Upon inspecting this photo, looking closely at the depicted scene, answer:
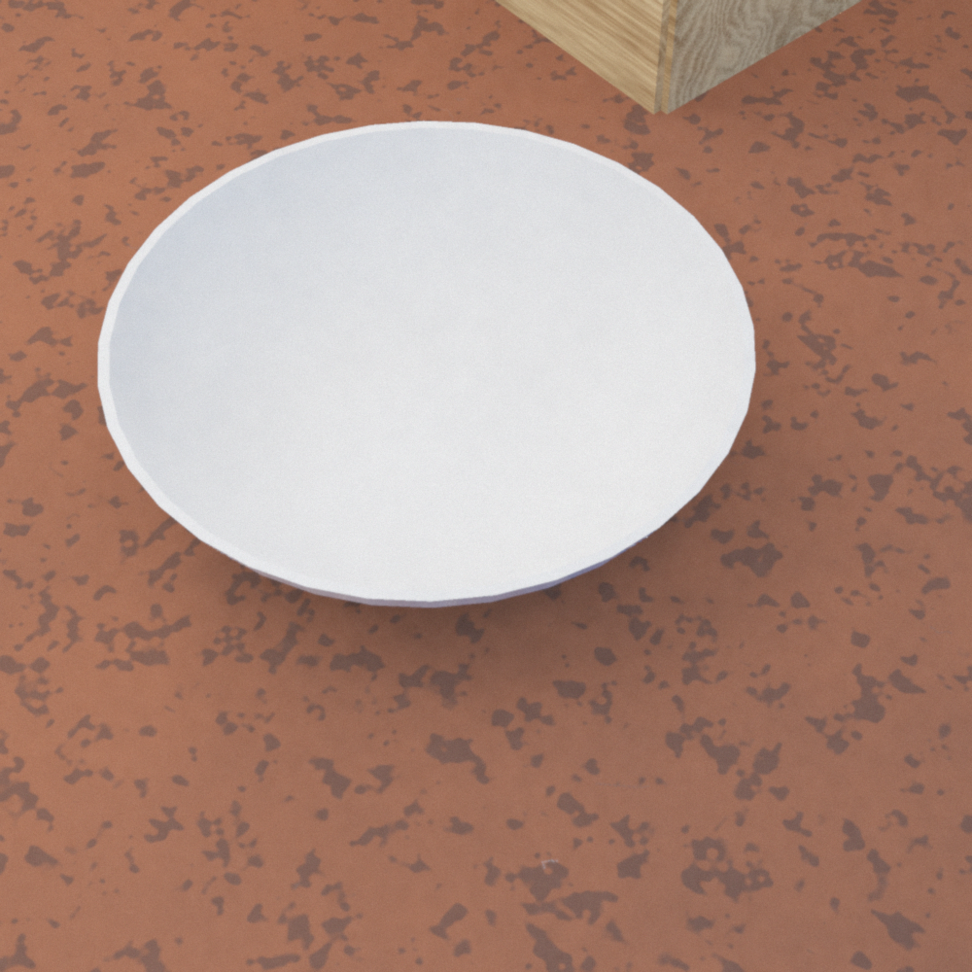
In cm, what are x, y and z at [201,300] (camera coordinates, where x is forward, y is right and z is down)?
(56.3, -8.4, -5.5)

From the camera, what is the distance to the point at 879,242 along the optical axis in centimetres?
61.1

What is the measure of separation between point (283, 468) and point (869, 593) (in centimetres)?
16.9

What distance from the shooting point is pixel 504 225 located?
1.931 ft

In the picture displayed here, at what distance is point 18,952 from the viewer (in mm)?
457

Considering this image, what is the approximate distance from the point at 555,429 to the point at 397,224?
87 mm

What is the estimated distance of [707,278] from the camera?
0.55 meters

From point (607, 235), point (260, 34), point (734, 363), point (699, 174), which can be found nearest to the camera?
point (734, 363)

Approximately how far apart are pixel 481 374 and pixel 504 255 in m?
0.04

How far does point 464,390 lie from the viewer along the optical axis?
56.6 cm

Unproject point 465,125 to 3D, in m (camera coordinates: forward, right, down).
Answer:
(0.584, -0.006, -0.111)

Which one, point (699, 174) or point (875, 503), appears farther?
point (699, 174)

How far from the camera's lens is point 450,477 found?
0.55m

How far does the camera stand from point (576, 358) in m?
0.57

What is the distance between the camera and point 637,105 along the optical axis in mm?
655

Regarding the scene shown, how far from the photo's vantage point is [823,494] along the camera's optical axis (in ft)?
1.79

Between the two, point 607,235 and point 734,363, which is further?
point 607,235

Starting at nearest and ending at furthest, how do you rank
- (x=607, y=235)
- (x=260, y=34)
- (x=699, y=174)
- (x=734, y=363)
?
1. (x=734, y=363)
2. (x=607, y=235)
3. (x=699, y=174)
4. (x=260, y=34)

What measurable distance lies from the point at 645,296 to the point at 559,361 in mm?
32

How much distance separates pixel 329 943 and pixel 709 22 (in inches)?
13.30

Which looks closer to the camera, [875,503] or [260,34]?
[875,503]

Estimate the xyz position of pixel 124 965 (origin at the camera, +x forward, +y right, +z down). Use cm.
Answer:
(45.5, -8.6, 11.5)

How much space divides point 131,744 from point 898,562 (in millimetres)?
215
